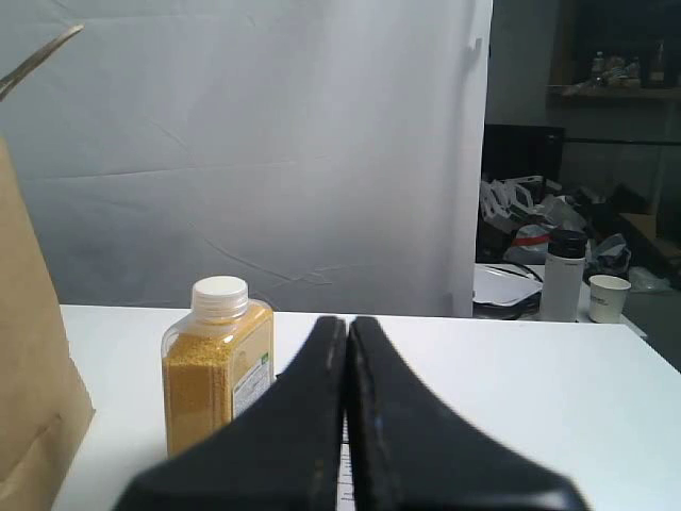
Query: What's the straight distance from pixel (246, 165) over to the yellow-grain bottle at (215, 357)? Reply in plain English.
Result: I get 628 millimeters.
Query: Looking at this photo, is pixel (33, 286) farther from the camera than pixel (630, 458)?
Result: no
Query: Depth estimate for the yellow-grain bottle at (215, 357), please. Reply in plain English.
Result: Roughly 369 millimeters from the viewpoint.
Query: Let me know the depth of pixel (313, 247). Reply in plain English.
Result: Around 1006 millimeters.
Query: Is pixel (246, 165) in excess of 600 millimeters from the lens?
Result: yes
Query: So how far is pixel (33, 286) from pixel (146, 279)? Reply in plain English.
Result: About 678 millimeters.
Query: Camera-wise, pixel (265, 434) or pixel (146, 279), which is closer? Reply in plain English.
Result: Closer: pixel (265, 434)
